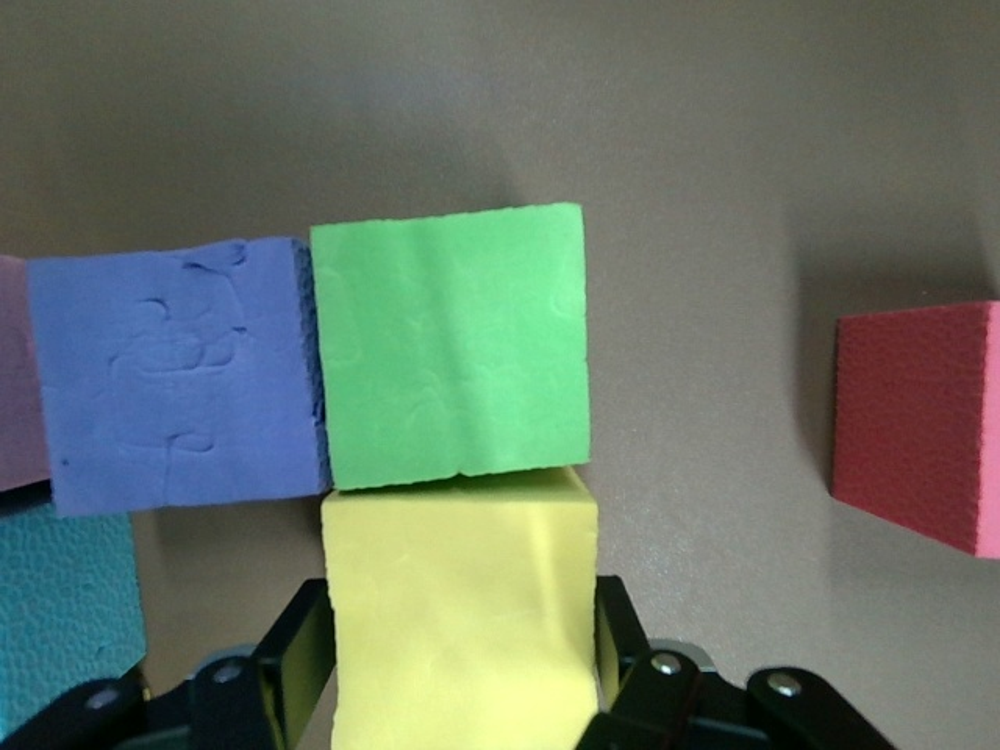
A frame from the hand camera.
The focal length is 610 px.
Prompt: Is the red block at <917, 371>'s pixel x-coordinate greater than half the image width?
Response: yes

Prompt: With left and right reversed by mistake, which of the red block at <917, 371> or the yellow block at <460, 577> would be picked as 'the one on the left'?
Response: the red block

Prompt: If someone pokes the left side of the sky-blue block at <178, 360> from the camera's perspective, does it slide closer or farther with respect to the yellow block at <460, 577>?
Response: closer

